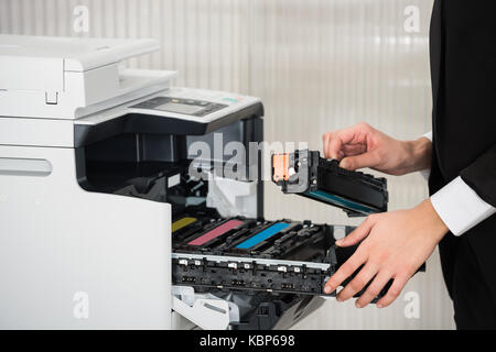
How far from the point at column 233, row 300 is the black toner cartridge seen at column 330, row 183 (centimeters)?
roughly 30 centimeters
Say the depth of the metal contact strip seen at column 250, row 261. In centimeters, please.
roughly 189 centimeters
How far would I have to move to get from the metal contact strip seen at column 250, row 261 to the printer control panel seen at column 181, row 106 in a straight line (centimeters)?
roughly 39 centimeters
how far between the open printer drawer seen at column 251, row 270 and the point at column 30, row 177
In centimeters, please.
roughly 41 centimeters
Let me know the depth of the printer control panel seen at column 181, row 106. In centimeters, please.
roughly 214 centimeters
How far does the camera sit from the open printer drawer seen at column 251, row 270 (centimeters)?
roughly 189 centimeters
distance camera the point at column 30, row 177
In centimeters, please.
roughly 196 centimeters
